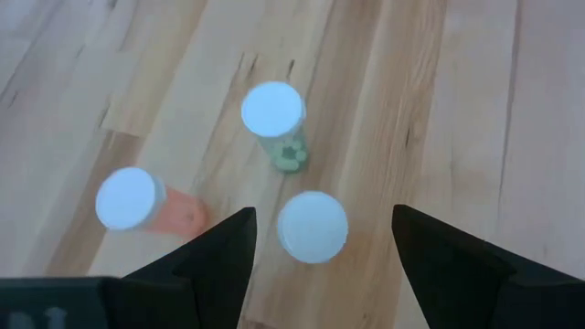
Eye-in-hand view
Input: camera to the teal-bodied bottle at column 273, row 119 distance pls
Output: Roughly 4.9 in.
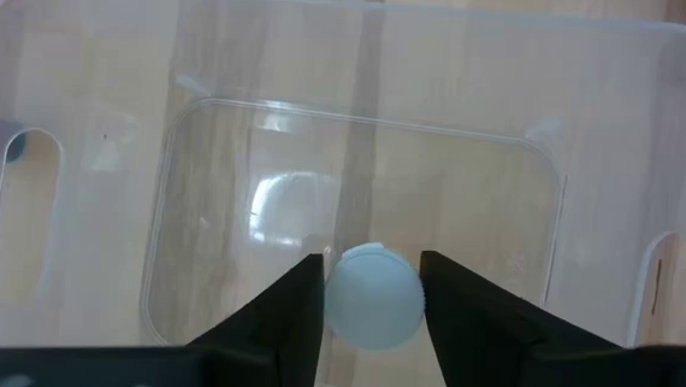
Input: camera to the white round cap at column 373, row 297 distance pls
Output: Roughly 4.0 in.
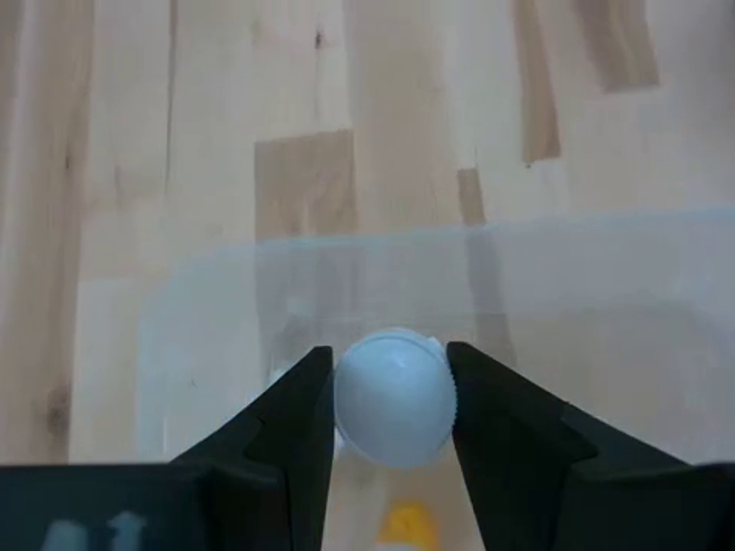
Input: camera to the spot at pixel column 14, row 238 distance pls
Output: Roughly 9.3 in.
